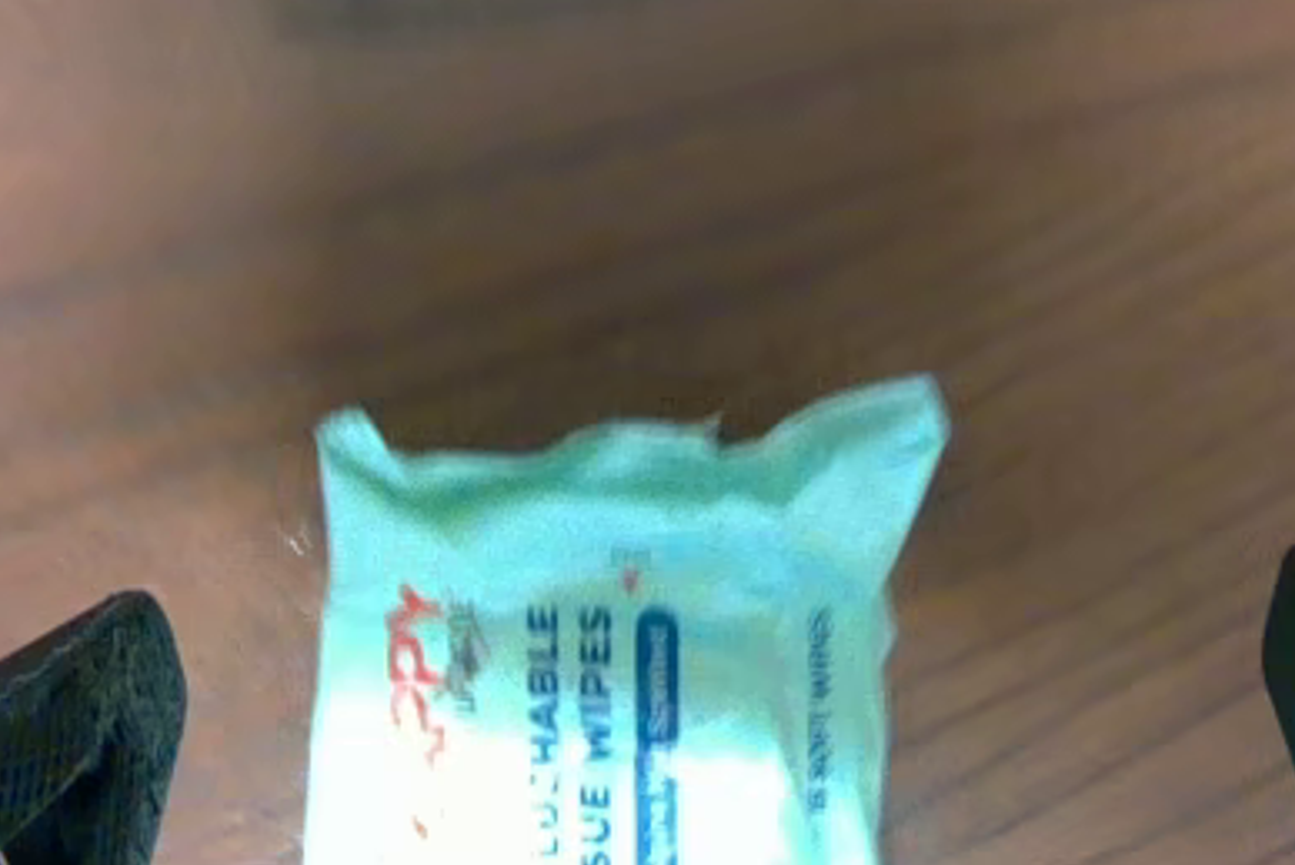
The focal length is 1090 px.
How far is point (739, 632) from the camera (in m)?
0.145
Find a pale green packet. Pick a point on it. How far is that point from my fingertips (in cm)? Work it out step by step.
Where the fingertips would meet: at (692, 671), depth ~ 9.5 cm
Pale green packet: at (605, 642), depth ~ 14.2 cm
Ahead = object depth - fingertip depth = 14.2 - 9.5 = 4.7 cm
Right of the fingertips ~ -1.1 cm
Down from the fingertips ~ 1.4 cm
Distance = sqrt(ahead**2 + right**2 + down**2) = sqrt(4.7**2 + (-1.1)**2 + 1.4**2) = 5.0 cm
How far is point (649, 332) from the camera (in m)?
0.163
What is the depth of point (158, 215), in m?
0.162
